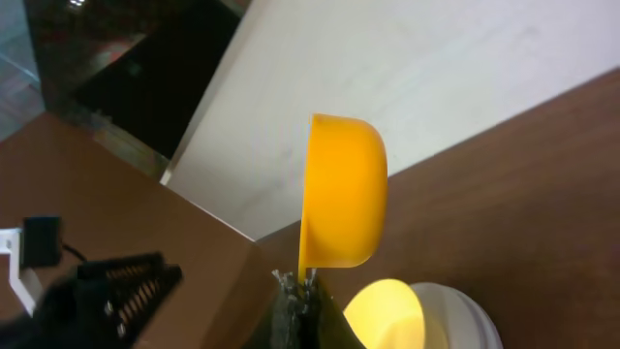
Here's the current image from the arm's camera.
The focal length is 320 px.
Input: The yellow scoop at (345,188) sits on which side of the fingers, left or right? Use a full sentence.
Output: The lateral correction needed for the yellow scoop at (345,188) is to the right.
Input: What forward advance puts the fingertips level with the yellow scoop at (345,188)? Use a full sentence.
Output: Looking down the gripper's axis, the fingertips are behind the yellow scoop at (345,188) by 0.8 inches.
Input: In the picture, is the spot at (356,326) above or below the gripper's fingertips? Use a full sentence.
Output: In the picture, the spot at (356,326) is below the gripper's fingertips.
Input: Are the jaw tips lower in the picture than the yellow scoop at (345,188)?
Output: Yes.
